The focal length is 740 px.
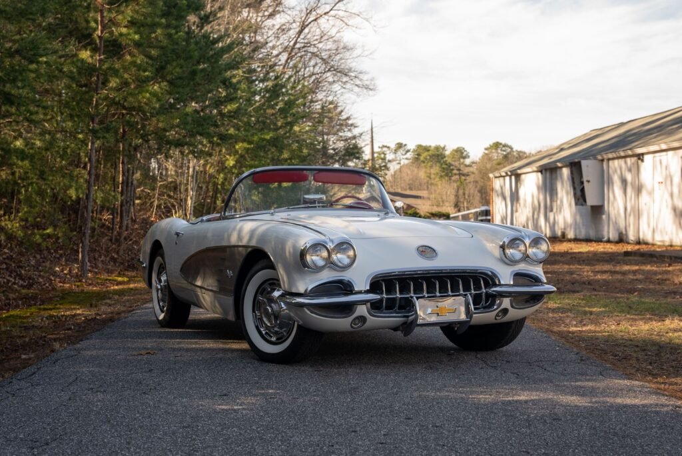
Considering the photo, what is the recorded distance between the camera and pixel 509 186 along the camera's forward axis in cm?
3428

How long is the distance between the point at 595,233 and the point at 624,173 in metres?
2.71

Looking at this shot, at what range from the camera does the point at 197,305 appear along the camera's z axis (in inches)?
259

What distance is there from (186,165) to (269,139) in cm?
372

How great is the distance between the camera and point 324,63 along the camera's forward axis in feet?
120

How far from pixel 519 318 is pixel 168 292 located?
11.4 feet

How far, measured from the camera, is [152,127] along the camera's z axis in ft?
52.5

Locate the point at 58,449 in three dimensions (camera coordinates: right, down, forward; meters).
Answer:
(-1.30, 1.02, 3.41)

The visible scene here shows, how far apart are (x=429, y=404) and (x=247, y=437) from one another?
1.14 m

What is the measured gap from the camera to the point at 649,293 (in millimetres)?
10820

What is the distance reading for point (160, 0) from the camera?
44.5 feet

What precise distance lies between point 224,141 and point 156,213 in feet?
38.0

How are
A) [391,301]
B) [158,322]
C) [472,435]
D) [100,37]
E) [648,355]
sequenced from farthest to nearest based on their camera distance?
[100,37], [158,322], [648,355], [391,301], [472,435]

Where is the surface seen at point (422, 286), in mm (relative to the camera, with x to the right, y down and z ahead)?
(557, 398, 5051)

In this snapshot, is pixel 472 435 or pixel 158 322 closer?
pixel 472 435

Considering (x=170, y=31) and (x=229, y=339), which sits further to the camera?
(x=170, y=31)

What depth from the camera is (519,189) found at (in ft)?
109

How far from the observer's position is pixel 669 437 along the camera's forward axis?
11.7ft

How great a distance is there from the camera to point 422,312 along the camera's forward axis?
494 cm

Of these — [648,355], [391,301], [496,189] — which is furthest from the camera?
[496,189]

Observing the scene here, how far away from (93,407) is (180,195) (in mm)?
25925

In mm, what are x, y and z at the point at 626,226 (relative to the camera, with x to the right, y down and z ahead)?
(8896, -52, 23047)

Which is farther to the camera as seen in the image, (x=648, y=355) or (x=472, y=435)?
(x=648, y=355)
